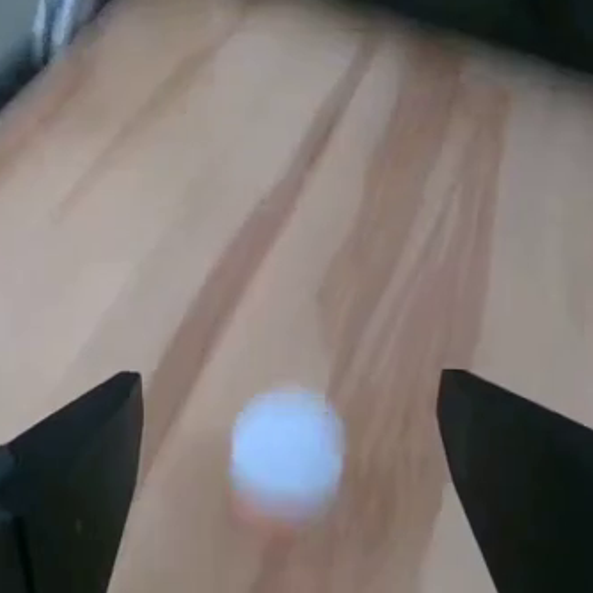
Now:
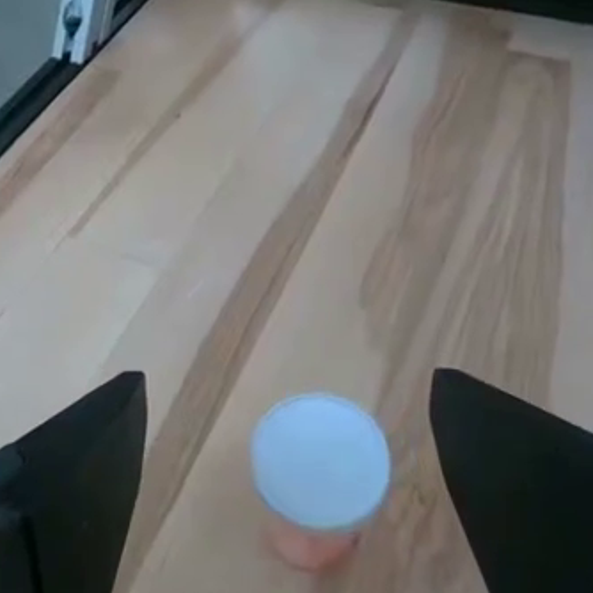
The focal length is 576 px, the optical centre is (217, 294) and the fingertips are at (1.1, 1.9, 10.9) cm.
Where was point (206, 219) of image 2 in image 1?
[178, 219]
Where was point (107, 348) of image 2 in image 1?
[82, 339]
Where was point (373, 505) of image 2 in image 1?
[332, 495]
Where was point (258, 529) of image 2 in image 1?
[224, 513]
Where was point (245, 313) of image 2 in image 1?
[213, 311]
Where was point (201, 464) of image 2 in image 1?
[171, 450]
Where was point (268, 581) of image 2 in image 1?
[236, 564]
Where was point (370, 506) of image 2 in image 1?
[329, 497]
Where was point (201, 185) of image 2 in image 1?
[174, 185]
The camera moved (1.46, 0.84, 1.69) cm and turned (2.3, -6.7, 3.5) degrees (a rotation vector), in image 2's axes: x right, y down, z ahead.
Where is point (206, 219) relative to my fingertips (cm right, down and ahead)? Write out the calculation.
Match in image 1: (178, 219)
Lens distortion: small
Without the rotation = (178, 219) rotated by (-2.3, 6.7, -3.5) degrees = (242, 243)
Shift in x = 242 - 206 = 36 px
Pixels from centre = 242 - 217 = 25 px
Depth = (focal length * move right - pixels from centre * move ahead) / shift = (576 * 1.46 - 25 * 1.69) / 36 = (840.96 - 42.25) / 36 = 798.71 / 36 = 22.2 cm
Right of the camera = (x - centre x) * depth / focal length = (206 - 217) * 22.2 / 576 = -0.4 cm
Down from the camera = (y - centre y) * depth / focal length = (219 - 294) * 22.2 / 576 = -2.9 cm
Offset = (right, down, depth) - fingertips = (-0.4, -2.9, 22.2) - (1.1, 1.9, 10.9) = (-1.5, -4.8, 11.3) cm
Between the fingers? no
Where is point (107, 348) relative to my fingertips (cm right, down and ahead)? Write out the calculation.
Match in image 1: (82, 339)
Lens distortion: small
Without the rotation = (82, 339) rotated by (-2.3, 6.7, -3.5) degrees = (155, 367)
Shift in x = 155 - 107 = 48 px
Pixels from centre = 155 - 217 = -62 px
Depth = (focal length * move right - pixels from centre * move ahead) / shift = (576 * 1.46 - (-62) * 1.69) / 48 = (840.96 - (-104.78)) / 48 = 945.74 / 48 = 19.7 cm
Right of the camera = (x - centre x) * depth / focal length = (107 - 217) * 19.7 / 576 = -3.8 cm
Down from the camera = (y - centre y) * depth / focal length = (348 - 294) * 19.7 / 576 = 1.8 cm
Offset = (right, down, depth) - fingertips = (-3.8, 1.8, 19.7) - (1.1, 1.9, 10.9) = (-4.9, -0.1, 8.8) cm
Between the fingers? no
